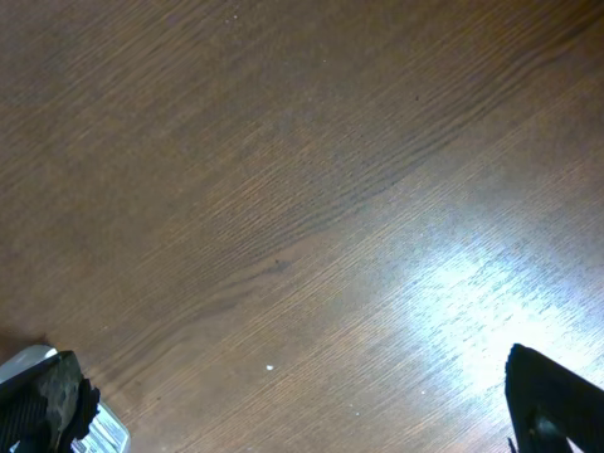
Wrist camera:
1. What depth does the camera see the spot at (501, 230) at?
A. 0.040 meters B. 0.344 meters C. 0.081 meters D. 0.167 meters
B. 0.344 meters
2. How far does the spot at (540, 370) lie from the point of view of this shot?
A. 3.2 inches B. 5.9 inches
A. 3.2 inches
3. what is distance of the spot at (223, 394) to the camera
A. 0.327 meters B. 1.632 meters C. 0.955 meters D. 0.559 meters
A. 0.327 meters
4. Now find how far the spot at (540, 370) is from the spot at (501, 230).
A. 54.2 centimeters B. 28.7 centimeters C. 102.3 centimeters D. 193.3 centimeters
B. 28.7 centimeters
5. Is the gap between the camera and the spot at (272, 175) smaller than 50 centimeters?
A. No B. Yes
B. Yes
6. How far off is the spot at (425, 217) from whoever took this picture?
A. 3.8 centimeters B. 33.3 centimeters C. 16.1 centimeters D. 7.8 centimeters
B. 33.3 centimeters
